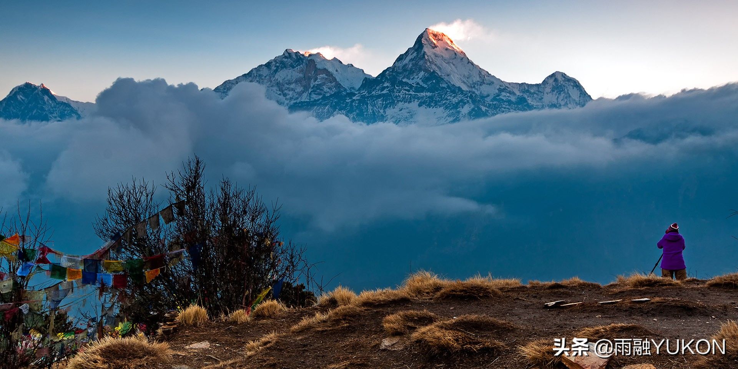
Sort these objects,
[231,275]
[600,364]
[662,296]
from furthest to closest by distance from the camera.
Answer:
[231,275], [662,296], [600,364]

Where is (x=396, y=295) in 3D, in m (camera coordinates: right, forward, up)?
(0.60, 9.75, -2.47)

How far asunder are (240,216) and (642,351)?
11.2 meters

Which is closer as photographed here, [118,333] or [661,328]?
[661,328]

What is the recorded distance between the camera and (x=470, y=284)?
10.0 metres

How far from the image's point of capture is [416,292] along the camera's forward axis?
10.1 m

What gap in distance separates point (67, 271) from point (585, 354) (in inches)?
414

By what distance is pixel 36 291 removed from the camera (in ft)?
29.0

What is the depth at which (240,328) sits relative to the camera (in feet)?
28.6

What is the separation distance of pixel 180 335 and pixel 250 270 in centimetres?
452

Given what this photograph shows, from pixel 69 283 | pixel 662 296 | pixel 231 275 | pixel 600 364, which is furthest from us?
pixel 231 275

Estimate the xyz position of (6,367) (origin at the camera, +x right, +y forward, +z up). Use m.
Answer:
(-6.38, 7.75, -3.22)

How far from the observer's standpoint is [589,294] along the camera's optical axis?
9.43m

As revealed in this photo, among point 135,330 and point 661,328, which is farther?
point 135,330

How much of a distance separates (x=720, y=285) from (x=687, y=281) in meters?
1.14

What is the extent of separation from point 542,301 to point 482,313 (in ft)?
5.80

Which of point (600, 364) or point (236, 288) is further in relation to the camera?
point (236, 288)

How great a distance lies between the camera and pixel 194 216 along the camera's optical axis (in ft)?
43.7

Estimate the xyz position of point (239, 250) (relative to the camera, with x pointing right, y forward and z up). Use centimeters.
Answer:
(-369, 1252, -186)

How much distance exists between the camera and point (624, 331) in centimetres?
546

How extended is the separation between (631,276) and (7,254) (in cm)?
1391

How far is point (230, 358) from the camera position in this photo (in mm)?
6859

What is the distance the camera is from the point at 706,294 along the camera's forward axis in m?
8.55
